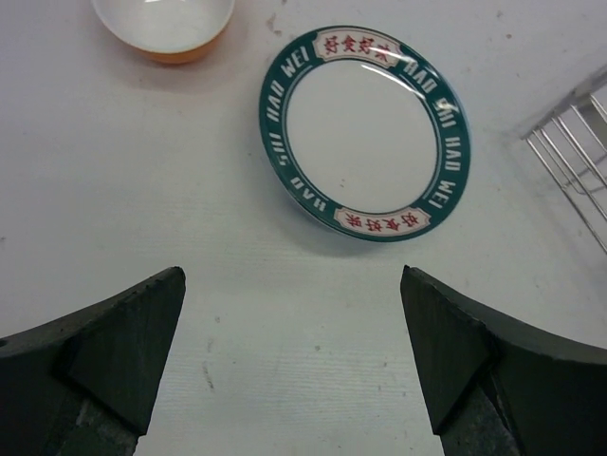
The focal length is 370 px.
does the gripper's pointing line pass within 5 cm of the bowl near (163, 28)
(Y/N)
N.
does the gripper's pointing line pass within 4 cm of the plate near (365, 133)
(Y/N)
N.
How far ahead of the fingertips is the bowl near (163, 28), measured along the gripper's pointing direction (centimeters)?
29.3 cm.
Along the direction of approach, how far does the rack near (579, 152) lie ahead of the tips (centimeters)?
24.9 cm.
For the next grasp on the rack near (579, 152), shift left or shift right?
Right.
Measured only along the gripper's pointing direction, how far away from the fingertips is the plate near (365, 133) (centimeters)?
22.1 cm.
